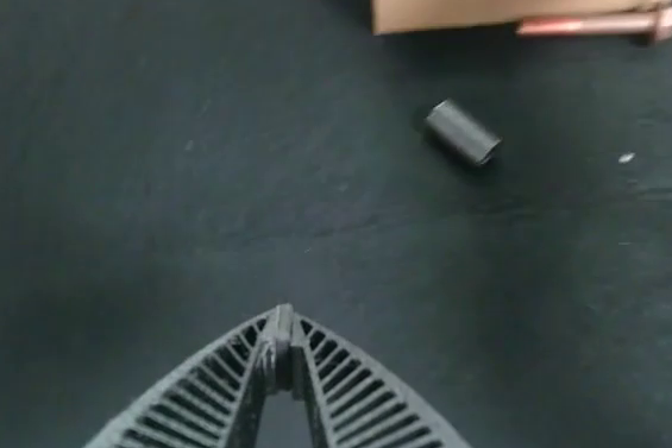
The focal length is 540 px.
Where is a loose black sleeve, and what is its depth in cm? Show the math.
Position in the image: (464, 136)
Edge pixels: (432, 110), (492, 157)
Apparent span = √((492 - 432)² + (157 - 110)²) = 76 px
True span ≈ 3.7 cm
Depth = focal length · true span / apparent span = 540 · 3.7 / 76 = 26.3 cm
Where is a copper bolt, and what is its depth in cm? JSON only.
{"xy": [601, 24], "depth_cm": 27.2}
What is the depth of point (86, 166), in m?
0.288
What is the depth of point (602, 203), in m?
0.255
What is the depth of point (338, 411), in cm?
9.9
